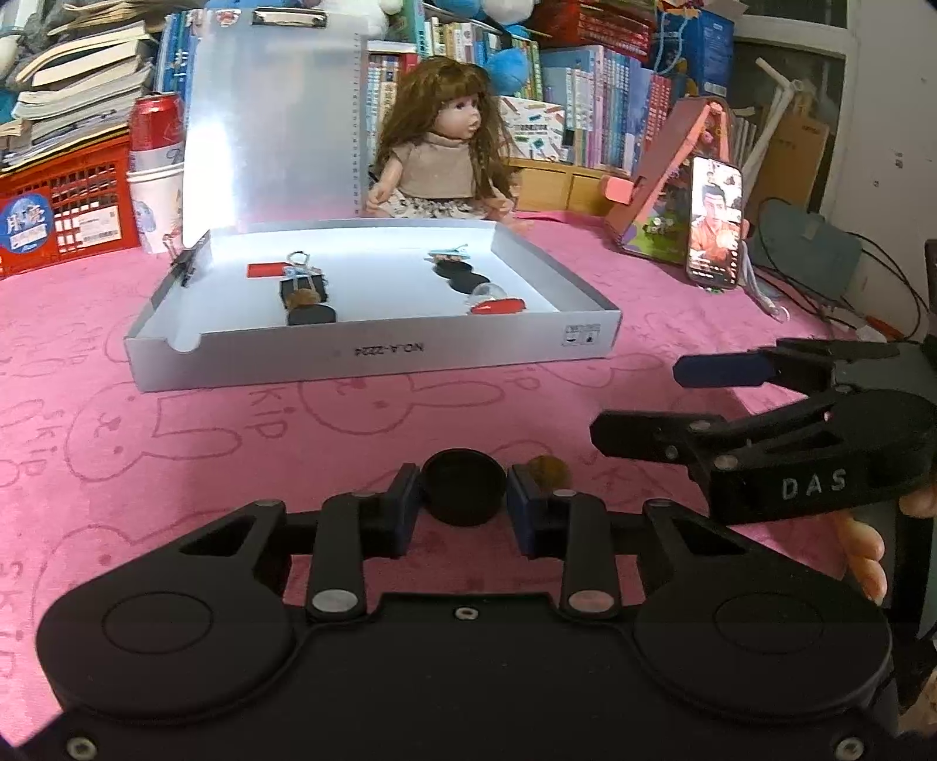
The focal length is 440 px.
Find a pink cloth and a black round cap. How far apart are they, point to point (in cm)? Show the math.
Pink cloth: at (233, 444), depth ≈ 18.1 cm
Black round cap: at (463, 487), depth ≈ 16.3 cm
Offset across the image ≈ 10.8 cm
Depth offset = 18.1 - 16.3 = 1.8 cm
Straight-line distance = √(offset across the image² + depth offset²) = √(10.8² + 1.8²) = 10.9 cm
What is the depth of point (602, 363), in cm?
28.8
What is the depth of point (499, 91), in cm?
55.1
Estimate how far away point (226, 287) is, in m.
0.314
